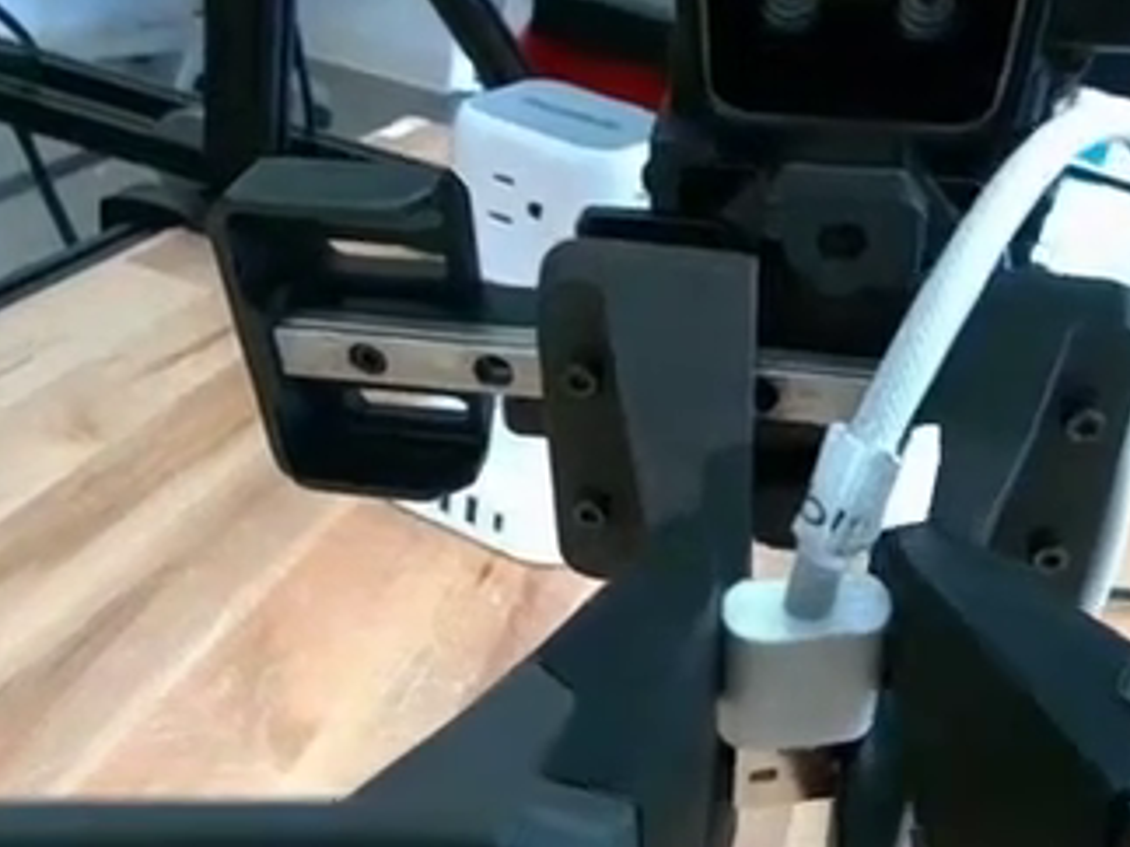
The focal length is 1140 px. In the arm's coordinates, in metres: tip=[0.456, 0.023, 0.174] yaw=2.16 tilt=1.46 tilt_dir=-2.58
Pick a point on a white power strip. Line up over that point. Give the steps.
White power strip: at (547, 141)
Going straight down, the gripper lands: below the picture
Offset right in the picture ≈ -0.051 m
Offset up in the picture ≈ 0.255 m
Picture right, in the arm's axes = (cos(yaw), sin(yaw)) = (cos(2.16), sin(2.16)) = (-0.556, 0.831)
Picture up, in the arm's axes = (-sin(yaw), cos(yaw)) = (-0.831, -0.556)
Move = offset right × picture right + offset up × picture up = -0.051 × (-0.556, 0.831) + 0.255 × (-0.831, -0.556) = (-0.184, -0.184) m
New position = tip + move = (0.456, 0.023) + (-0.184, -0.184) = (0.272, -0.161) m
Distance to move = √((-0.184)² + (-0.184)²) = 0.260 m
Already lined up (within 0.02 m)? 0.260 ≥ 0.02, so no
